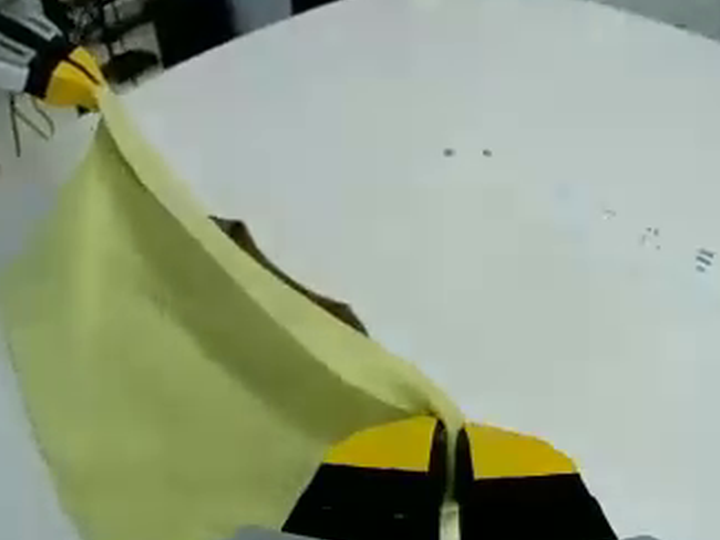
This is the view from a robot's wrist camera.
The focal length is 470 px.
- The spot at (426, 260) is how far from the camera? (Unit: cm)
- I'd estimate 31.1 cm.
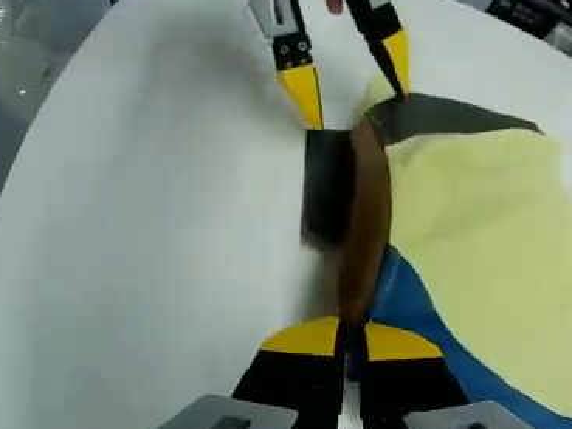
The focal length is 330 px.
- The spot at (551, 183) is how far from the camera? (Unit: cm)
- I'd estimate 24.3 cm.
